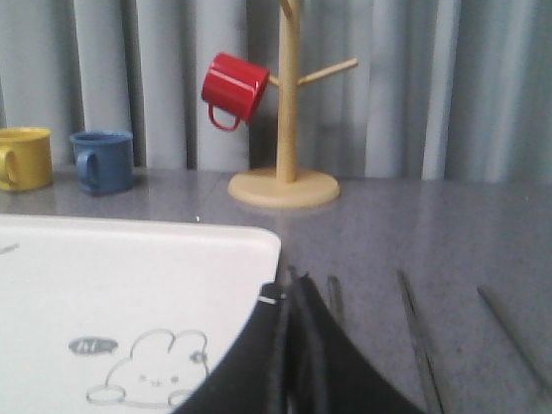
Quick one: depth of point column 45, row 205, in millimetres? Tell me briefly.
The distance between the lens and point column 45, row 205 is 583 mm.
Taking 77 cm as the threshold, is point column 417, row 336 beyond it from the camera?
No
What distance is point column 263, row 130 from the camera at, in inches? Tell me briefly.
Point column 263, row 130 appears at a camera distance of 28.9 in.
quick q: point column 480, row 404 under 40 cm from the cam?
Yes
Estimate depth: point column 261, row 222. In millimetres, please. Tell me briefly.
From the viewpoint of this photo, point column 261, row 222 is 543 mm away.
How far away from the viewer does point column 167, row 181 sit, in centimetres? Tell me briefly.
From where the picture was taken, point column 167, row 181 is about 68.7 cm away.
